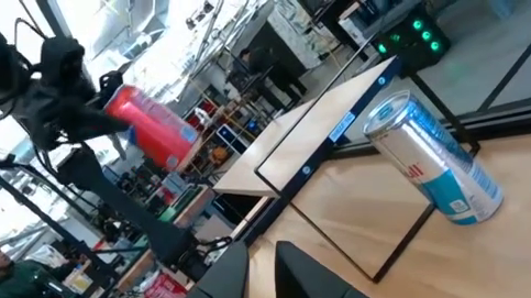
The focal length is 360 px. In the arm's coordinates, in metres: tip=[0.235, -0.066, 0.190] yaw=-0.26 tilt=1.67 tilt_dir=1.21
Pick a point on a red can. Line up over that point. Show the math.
Red can: at (164, 138)
Where the gripper would land: below the image
Gap right in the image ≈ -0.054 m
Gap up in the image ≈ 0.354 m
Image right, in the arm's axes = (cos(yaw), sin(yaw)) = (cos(-0.26), sin(-0.26)) = (0.966, -0.257)
Image up, in the arm's axes = (-sin(yaw), cos(yaw)) = (0.257, 0.966)
Move = gap right × image right + gap up × image up = -0.054 × (0.966, -0.257) + 0.354 × (0.257, 0.966) = (0.039, 0.356) m
New position = tip + move = (0.235, -0.066) + (0.039, 0.356) = (0.274, 0.290) m
Length of the move = √(0.039² + 0.356²) = 0.358 m
Lined up to begin with (within 0.02 m)? 0.358 ≥ 0.02, so no
